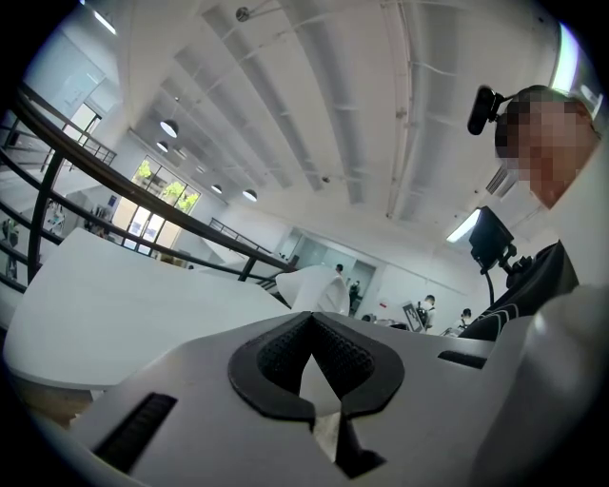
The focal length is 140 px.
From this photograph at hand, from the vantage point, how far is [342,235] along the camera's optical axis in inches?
191.74

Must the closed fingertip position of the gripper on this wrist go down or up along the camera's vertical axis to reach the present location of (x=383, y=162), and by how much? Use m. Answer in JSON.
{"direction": "up", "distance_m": 2.044}

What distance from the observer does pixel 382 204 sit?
4.435m

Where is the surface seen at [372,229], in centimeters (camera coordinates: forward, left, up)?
(454.2, -216.5, 48.8)

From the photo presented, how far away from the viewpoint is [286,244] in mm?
6702

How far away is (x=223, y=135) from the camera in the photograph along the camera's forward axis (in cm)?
429.8

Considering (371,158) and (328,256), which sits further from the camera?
(328,256)

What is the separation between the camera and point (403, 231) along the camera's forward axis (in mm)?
4120

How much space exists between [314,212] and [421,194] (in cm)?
365.6

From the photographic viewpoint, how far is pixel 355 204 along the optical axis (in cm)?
506.6

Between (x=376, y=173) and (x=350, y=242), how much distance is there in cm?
225.3

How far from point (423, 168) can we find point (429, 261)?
2.672 m

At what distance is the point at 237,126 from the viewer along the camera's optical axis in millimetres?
3660

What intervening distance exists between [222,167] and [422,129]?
777.0 centimetres

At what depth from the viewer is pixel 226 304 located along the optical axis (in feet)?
2.259

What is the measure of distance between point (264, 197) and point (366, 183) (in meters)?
4.860

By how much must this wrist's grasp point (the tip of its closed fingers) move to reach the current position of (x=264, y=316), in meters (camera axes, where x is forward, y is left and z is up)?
(0.696, 0.272, -0.386)

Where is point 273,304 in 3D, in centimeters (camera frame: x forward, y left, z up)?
(107.2, 26.6, -47.8)

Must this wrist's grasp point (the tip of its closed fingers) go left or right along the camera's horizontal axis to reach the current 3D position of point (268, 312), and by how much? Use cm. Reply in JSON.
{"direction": "left", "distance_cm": 26.7}

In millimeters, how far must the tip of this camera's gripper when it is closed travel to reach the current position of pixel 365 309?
5037

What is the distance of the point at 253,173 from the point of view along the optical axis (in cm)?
608.2

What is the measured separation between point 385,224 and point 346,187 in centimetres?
175.9

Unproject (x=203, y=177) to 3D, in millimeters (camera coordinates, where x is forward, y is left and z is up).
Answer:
(5942, 5234, 3374)

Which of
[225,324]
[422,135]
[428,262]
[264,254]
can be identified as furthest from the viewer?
[428,262]

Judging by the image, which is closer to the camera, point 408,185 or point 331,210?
point 408,185

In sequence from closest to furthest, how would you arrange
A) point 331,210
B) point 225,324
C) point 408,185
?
point 225,324, point 408,185, point 331,210

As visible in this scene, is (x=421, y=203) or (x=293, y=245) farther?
(x=293, y=245)
